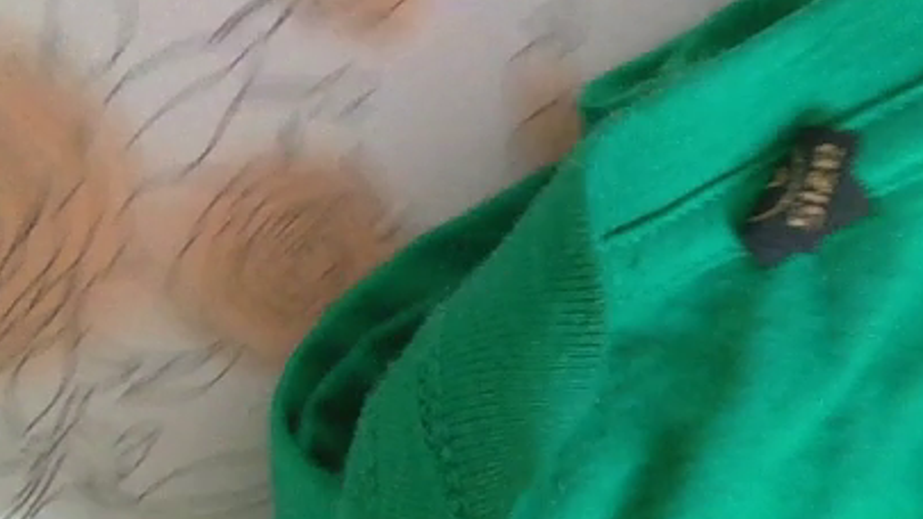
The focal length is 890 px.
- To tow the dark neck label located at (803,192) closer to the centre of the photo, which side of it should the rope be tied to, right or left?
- left
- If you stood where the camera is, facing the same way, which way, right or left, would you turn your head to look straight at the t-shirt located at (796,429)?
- right
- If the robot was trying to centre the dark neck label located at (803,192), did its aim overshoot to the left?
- yes
